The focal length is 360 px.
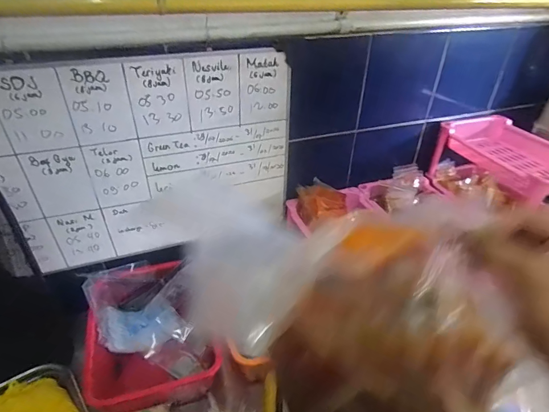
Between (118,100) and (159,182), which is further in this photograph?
(159,182)

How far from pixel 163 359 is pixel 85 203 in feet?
1.136

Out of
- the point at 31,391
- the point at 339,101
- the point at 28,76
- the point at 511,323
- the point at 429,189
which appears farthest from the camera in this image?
the point at 429,189

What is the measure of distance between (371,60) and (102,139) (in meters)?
0.551

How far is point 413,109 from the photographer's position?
89.5cm

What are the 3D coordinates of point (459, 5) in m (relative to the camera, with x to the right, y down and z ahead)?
(0.377, -0.405, 0.763)

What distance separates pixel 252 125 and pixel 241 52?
135mm

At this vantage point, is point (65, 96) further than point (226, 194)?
No

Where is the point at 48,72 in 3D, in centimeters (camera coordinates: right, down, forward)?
(-34.4, -20.1, 56.0)

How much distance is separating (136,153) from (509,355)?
0.632 meters

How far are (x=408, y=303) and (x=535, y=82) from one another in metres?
1.063

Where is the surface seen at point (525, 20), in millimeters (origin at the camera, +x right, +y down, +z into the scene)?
(579, -425, 862)

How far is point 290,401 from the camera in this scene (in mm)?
274

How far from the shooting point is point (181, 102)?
2.147 feet

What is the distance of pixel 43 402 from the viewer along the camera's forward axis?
58.5cm

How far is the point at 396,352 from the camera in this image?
0.778 feet

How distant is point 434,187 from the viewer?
3.144 feet

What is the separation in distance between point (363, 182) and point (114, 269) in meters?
0.635

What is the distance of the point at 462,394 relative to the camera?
0.774 feet

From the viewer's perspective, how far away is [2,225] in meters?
0.647

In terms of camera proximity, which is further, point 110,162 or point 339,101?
point 339,101

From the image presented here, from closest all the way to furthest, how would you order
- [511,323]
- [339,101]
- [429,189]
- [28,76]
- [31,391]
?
1. [511,323]
2. [28,76]
3. [31,391]
4. [339,101]
5. [429,189]

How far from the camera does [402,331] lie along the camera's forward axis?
0.238 m
